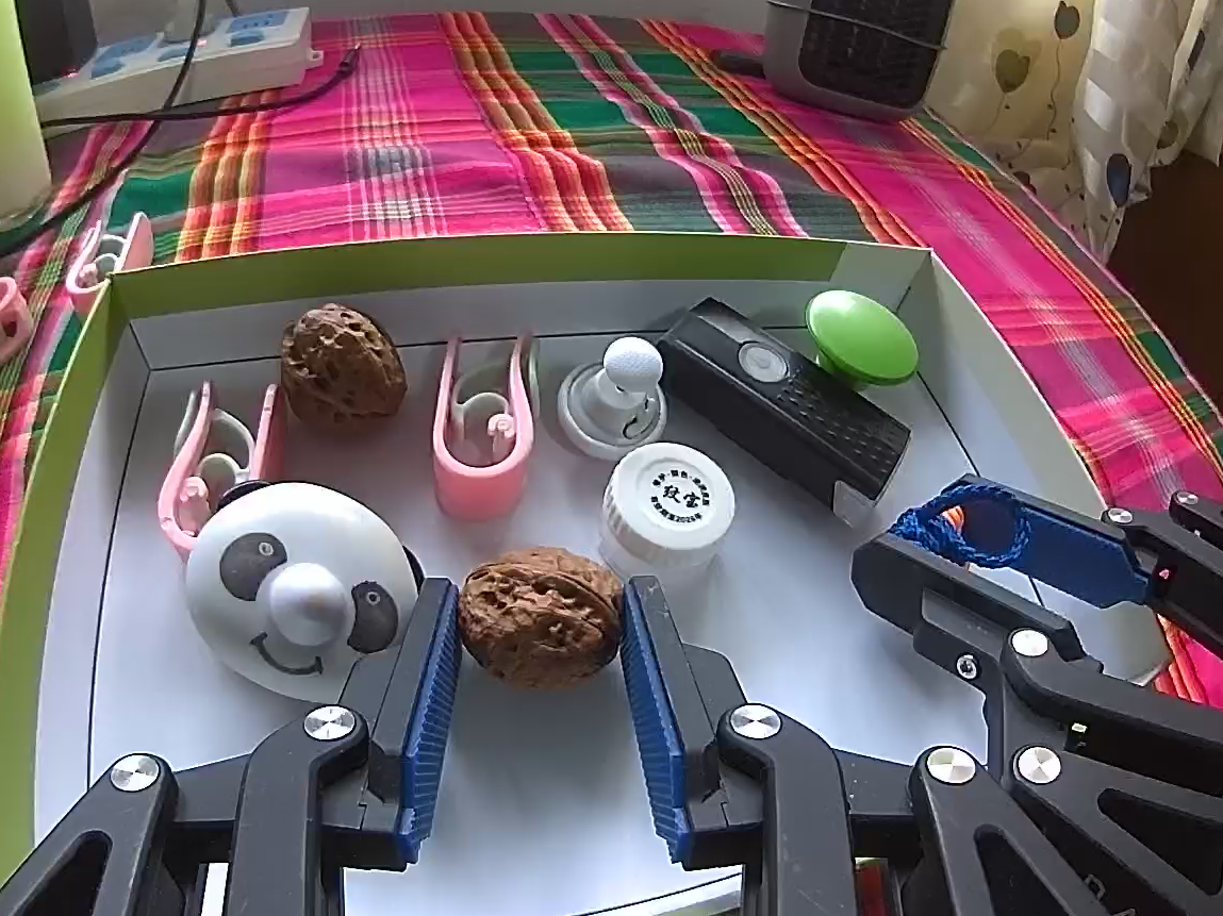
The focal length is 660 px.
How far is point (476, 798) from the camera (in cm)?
10.7
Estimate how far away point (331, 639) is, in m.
0.105
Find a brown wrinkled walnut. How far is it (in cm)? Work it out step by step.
Position in the image: (539, 628)
Edges: (458, 618), (621, 618)
Span in pixels = 621 - 458 = 163 px
Actual span ≈ 2.8 cm
Depth = focal length × actual span / span in pixels = 660 × 2.8 / 163 = 11.3 cm
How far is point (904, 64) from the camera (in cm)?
30.4
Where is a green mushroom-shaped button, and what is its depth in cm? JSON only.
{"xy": [860, 336], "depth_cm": 15.0}
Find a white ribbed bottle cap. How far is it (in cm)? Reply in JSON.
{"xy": [665, 506], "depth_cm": 12.8}
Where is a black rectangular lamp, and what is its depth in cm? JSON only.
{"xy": [790, 403], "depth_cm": 14.4}
